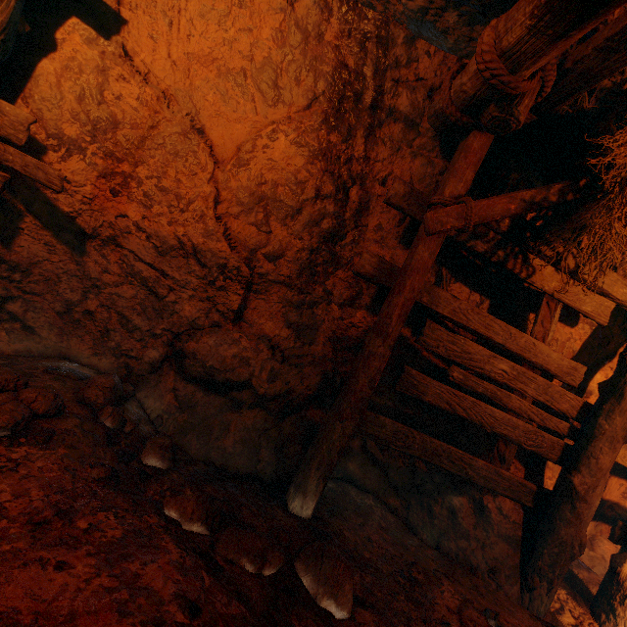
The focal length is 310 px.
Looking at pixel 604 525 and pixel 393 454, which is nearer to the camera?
pixel 393 454

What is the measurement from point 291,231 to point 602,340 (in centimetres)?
367

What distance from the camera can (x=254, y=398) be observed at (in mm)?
3137

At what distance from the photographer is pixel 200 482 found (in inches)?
102

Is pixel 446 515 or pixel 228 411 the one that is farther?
pixel 446 515

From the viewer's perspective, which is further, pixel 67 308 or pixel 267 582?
pixel 67 308

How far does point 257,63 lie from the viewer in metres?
3.10

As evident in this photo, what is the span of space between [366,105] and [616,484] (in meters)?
5.87

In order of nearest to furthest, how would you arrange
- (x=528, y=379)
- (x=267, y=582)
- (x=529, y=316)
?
1. (x=267, y=582)
2. (x=528, y=379)
3. (x=529, y=316)

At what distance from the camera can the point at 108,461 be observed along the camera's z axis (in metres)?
2.30

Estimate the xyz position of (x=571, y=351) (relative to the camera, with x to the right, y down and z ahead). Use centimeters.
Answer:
(288, 42, 350)

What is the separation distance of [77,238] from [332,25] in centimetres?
322

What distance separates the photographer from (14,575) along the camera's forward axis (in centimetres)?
130

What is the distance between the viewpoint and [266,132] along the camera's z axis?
3.04 metres

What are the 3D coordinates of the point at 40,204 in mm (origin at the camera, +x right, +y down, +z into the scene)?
(-2380, -953, 2734)

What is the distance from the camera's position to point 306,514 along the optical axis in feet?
8.91

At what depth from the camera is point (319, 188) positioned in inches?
123

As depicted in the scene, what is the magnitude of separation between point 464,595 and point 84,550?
117 inches

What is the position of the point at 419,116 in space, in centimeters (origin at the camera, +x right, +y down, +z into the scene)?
(111, -205, 326)

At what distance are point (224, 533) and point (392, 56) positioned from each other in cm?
435

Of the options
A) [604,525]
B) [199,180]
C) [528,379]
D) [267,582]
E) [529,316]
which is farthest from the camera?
[604,525]

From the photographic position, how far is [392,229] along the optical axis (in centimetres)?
327

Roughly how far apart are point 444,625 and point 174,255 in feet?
12.2
